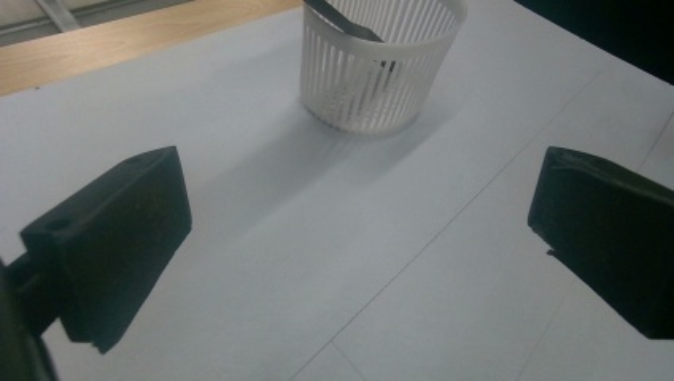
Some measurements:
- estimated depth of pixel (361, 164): 287 mm.
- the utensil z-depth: 227 mm.
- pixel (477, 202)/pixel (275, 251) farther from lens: Pixel (477, 202).
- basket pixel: (380, 64)
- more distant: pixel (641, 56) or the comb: No comb in view.
